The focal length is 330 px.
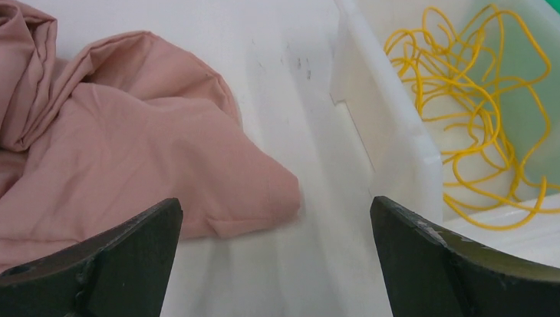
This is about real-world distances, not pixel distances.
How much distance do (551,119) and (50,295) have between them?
24.9cm

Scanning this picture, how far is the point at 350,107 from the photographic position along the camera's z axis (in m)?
0.249

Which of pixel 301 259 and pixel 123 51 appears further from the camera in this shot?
pixel 123 51

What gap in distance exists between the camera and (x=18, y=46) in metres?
0.218

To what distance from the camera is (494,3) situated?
8.63 inches

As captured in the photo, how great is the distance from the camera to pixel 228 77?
28.0 centimetres

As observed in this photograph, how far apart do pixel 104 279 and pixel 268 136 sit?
174mm

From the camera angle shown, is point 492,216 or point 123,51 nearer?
point 492,216

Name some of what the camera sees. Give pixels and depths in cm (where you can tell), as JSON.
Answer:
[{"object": "white bin", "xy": [388, 119], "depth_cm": 16.9}, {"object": "yellow cables", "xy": [480, 116]}, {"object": "pink cloth", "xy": [103, 147], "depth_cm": 19.8}]

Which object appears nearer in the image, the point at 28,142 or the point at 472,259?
the point at 472,259

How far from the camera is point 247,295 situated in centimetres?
18.8

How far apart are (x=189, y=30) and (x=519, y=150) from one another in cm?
29.0

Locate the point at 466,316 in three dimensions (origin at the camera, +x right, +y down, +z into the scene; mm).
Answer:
(43, 36, 74)

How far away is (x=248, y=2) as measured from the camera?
0.335 meters

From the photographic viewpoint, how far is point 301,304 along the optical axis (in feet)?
0.606

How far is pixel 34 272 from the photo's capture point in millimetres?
72

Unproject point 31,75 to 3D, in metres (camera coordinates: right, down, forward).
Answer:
(-0.166, -0.055, 0.219)

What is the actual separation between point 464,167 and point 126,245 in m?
0.217
